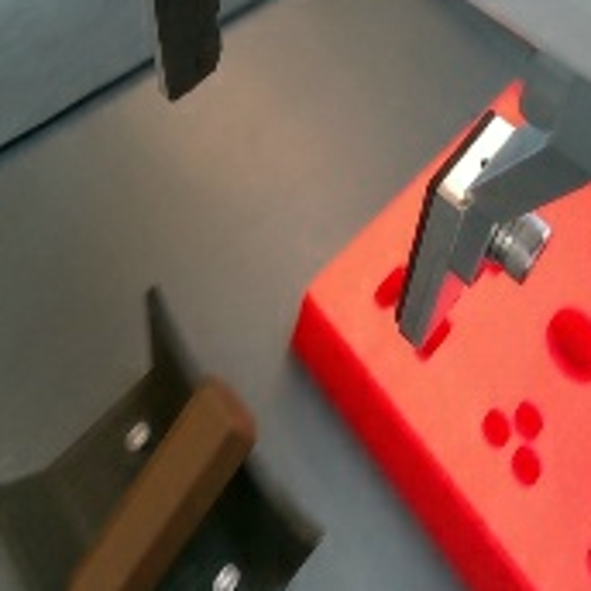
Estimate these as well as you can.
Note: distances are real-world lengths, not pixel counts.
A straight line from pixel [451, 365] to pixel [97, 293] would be 8.5in long.
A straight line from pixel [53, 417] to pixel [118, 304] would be 2.6in long.
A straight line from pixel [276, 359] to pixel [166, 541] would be 4.9in long.
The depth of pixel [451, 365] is 12.0in.
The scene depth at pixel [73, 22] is 14.8in.
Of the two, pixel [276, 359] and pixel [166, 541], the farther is pixel [276, 359].
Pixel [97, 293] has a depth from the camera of 13.2in.
